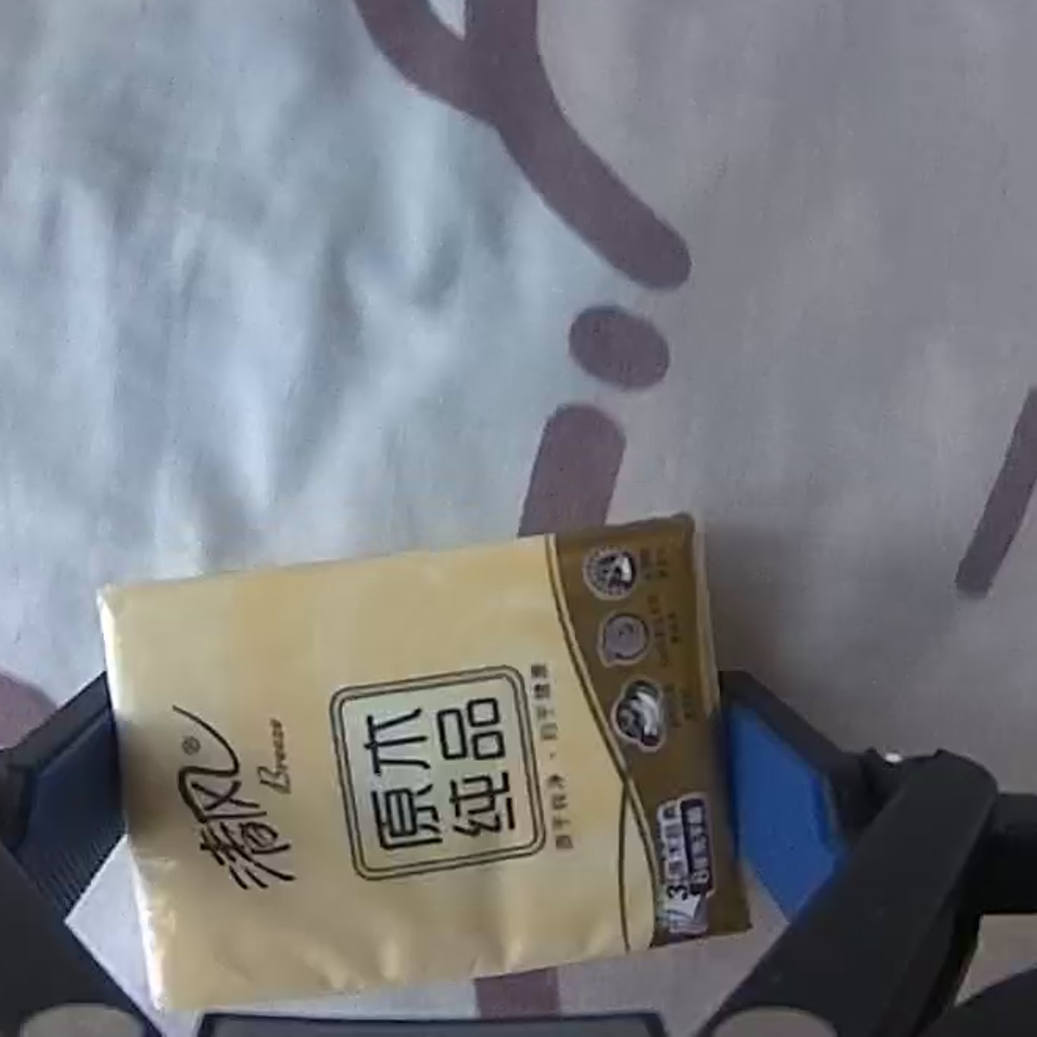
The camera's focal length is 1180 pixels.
(1) At what distance from the camera does the yellow tissue pack appear? Round it.
Solution: Somewhere near 13 centimetres.
(2) Jaw opening for the yellow tissue pack? Round it.
Solution: Close to 7 centimetres.
